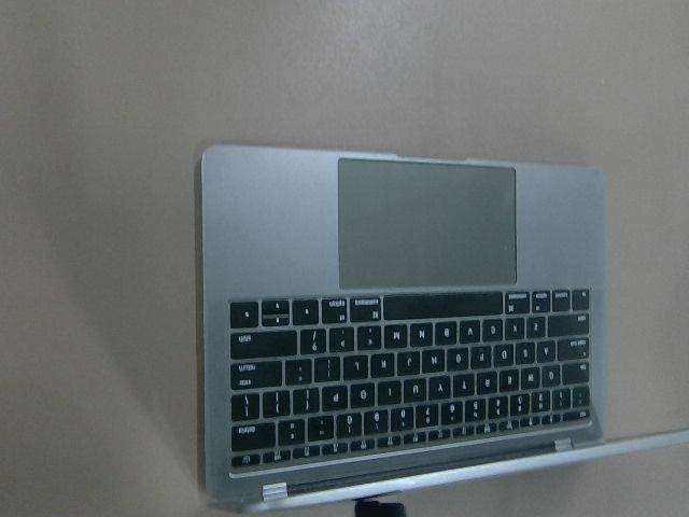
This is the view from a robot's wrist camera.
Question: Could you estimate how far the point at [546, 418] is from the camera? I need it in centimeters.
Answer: In camera coordinates, the point at [546, 418] has a depth of 37.7 cm.

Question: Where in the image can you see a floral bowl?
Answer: I can't spot any floral bowl.

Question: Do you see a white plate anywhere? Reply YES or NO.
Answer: NO

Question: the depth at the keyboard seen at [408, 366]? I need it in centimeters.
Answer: The camera is separated from the keyboard seen at [408, 366] by 34.0 cm.

